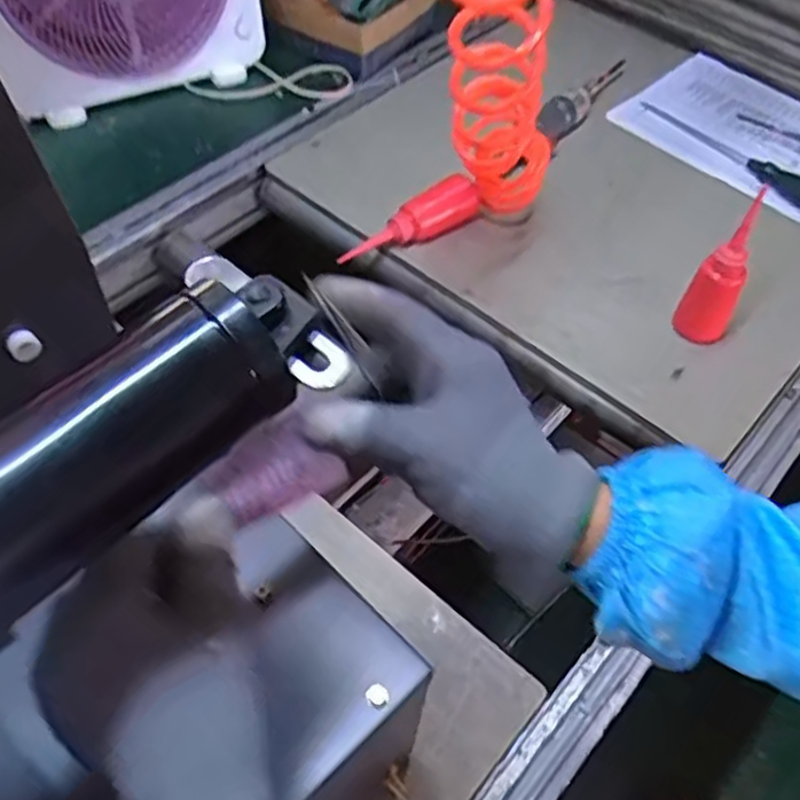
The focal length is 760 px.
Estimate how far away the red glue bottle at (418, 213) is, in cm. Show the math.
Opposite edges: (339, 264), (477, 188)
True size ≈ 17.0 cm
Size in the image = √((477 − 339)² + (264 − 188)²) = 158 px
Depth = focal length × true size / size in the image = 760 × 17.0 / 158 = 81.8 cm
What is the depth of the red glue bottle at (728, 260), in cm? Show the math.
Opposite edges: (767, 185), (690, 341)
True size ≈ 16.2 cm
Size in the image = √((767 − 690)² + (341 − 185)²) = 174 px
Depth = focal length × true size / size in the image = 760 × 16.2 / 174 = 70.8 cm
